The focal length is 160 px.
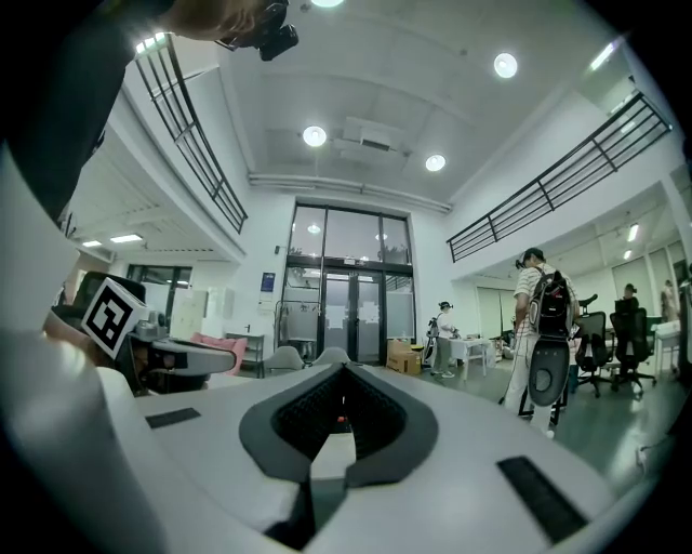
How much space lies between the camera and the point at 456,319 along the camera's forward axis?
4.156 m

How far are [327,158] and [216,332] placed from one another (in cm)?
503.2

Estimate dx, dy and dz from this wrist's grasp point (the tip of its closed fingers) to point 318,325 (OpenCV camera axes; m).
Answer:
(-0.645, 0.951, 3.625)

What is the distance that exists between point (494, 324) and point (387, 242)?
4.815 metres

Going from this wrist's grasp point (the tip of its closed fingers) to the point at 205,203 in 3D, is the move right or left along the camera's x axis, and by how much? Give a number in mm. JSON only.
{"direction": "left", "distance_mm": 2136}

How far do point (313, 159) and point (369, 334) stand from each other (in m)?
4.988

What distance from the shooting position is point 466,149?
9.981ft

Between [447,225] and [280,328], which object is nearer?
[280,328]

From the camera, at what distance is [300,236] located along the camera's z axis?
13.510ft

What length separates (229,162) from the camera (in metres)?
2.540

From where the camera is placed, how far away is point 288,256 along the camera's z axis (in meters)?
3.882

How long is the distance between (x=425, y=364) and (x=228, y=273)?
5.153m

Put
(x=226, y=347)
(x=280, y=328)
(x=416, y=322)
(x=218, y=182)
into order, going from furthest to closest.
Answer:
1. (x=416, y=322)
2. (x=280, y=328)
3. (x=218, y=182)
4. (x=226, y=347)

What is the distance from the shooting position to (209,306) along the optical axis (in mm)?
2765

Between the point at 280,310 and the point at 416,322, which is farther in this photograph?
the point at 416,322

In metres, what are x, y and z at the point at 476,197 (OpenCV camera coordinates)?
(3.580, -2.341, 3.493)

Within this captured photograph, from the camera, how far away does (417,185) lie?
4623mm

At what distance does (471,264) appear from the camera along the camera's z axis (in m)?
3.716

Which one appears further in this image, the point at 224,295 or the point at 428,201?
the point at 428,201

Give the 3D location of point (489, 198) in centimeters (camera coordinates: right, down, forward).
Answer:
(362.3, -212.7, 307.7)

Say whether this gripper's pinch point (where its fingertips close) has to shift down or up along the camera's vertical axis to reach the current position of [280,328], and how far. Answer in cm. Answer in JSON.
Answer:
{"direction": "down", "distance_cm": 97.4}

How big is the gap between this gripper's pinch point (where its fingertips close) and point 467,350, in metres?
3.538

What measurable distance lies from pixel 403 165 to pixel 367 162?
109.5cm

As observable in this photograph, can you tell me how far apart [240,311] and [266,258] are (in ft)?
4.378

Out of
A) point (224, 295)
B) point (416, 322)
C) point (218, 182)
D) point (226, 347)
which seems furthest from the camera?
point (416, 322)

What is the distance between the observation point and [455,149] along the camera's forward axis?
3189 mm

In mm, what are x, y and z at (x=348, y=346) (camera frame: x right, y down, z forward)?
(59, 1552, 3781)
